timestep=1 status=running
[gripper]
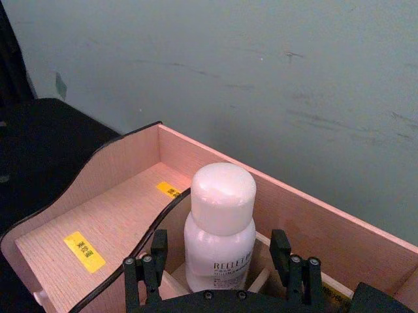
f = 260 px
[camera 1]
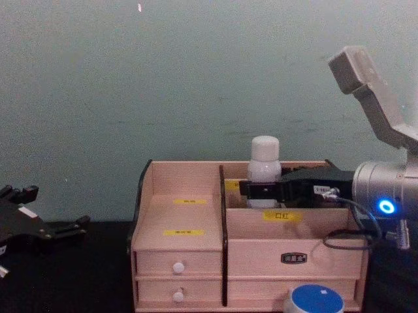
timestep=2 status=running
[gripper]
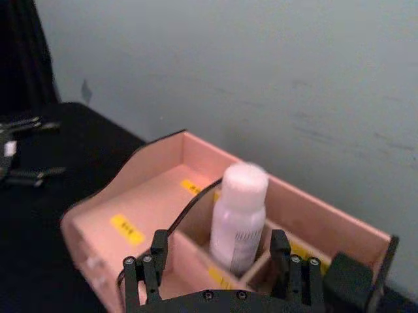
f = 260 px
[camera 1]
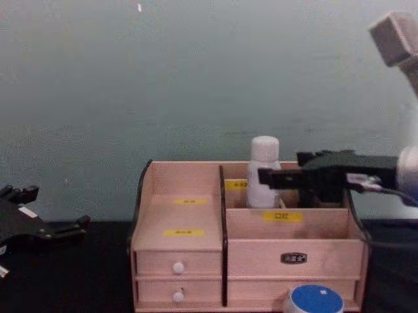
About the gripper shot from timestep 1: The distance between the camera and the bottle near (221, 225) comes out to 13 centimetres.
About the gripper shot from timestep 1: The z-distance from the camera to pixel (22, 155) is 48 centimetres.
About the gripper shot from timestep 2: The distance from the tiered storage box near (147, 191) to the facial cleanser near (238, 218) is 17 centimetres.
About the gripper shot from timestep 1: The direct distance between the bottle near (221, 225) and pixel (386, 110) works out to 20 centimetres.
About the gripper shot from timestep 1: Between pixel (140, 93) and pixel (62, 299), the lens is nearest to pixel (62, 299).
